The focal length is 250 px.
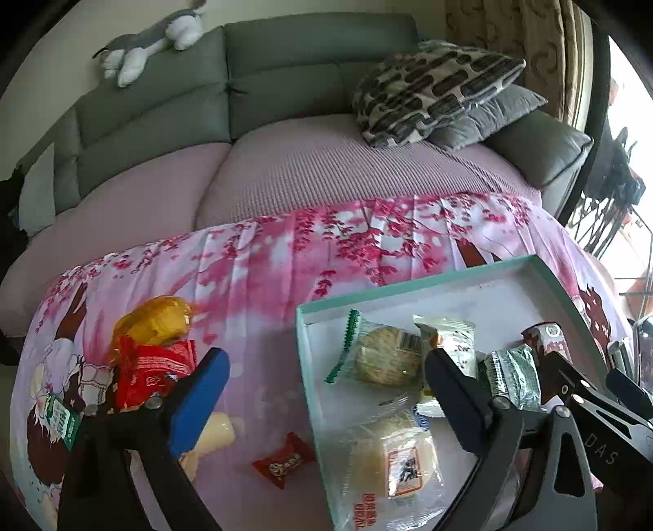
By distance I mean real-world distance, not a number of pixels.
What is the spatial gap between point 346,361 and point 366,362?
19 mm

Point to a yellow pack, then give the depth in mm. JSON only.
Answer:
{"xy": [155, 319], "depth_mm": 185}

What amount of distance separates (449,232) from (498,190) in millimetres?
255

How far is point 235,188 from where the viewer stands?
0.413 m

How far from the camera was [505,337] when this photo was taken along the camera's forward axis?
193mm

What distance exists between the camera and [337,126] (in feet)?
1.802

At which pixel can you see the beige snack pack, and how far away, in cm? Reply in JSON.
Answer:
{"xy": [449, 339], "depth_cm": 16.9}

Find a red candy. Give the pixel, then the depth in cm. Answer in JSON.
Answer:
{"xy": [284, 462], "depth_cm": 13.9}

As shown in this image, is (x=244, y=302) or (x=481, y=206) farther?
(x=481, y=206)

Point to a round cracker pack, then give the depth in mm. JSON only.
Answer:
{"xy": [384, 355], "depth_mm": 177}

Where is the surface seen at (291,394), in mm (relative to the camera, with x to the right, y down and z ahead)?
(-27, 90, 184)

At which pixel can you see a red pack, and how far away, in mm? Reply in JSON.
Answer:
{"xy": [151, 368], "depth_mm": 145}

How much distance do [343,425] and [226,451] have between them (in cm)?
9.6

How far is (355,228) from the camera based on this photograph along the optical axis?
30.4 centimetres

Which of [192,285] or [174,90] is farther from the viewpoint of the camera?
[174,90]

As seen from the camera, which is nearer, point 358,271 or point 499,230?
point 358,271

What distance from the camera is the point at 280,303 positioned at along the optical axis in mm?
239

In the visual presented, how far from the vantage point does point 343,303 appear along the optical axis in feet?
0.696

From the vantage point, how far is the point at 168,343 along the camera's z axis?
0.192 metres

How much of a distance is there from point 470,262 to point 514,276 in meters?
0.060

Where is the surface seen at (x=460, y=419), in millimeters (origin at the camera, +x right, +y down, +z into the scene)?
(49, 49, 70)

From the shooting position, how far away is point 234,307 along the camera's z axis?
23.9 centimetres

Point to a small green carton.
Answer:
[61, 421]
